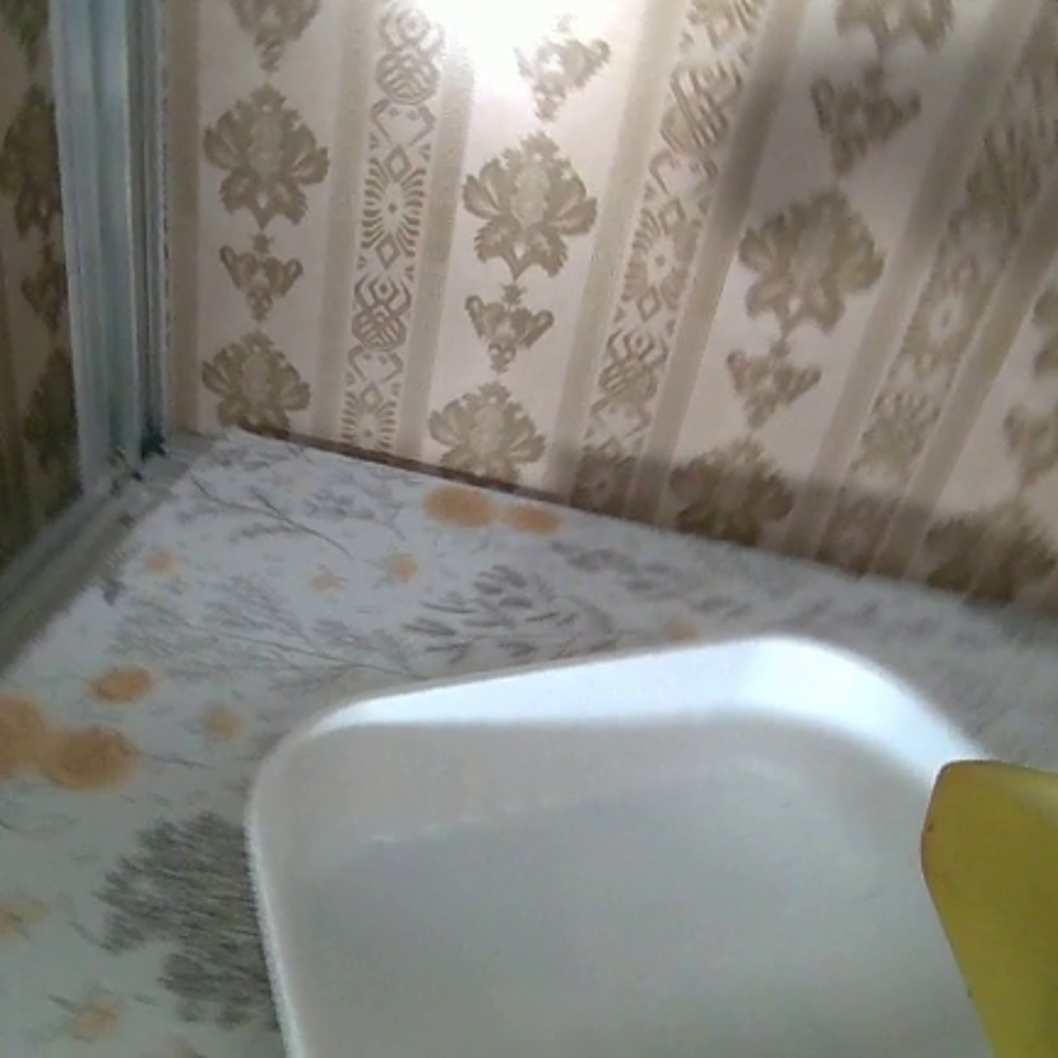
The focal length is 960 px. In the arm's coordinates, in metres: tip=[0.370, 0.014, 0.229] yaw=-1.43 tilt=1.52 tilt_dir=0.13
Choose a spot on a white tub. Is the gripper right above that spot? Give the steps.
White tub: pixel (621, 841)
Where the gripper would land: below the picture
Error right in the picture ≈ 0.092 m
Error up in the picture ≈ 0.173 m
Picture right, in the arm's axes = (cos(yaw), sin(yaw)) = (cos(-1.43), sin(-1.43)) = (0.140, -0.990)
Picture up, in the arm's axes = (-sin(yaw), cos(yaw)) = (0.990, 0.140)
Move = error right × picture right + error up × picture up = 0.092 × (0.140, -0.990) + 0.173 × (0.990, 0.140) = (0.184, -0.067) m
Goal = tip + move = (0.370, 0.014) + (0.184, -0.067) = (0.554, -0.053) m
Distance to move = √(0.184² + (-0.067)²) = 0.196 m
Lined up (within 0.02 m)? 0.196 ≥ 0.02, so no
